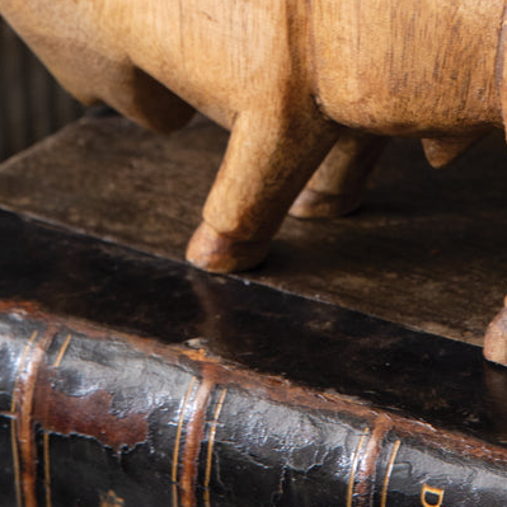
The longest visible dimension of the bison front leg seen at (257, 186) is 5 centimetres.
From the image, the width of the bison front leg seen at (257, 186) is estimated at 2 centimetres.
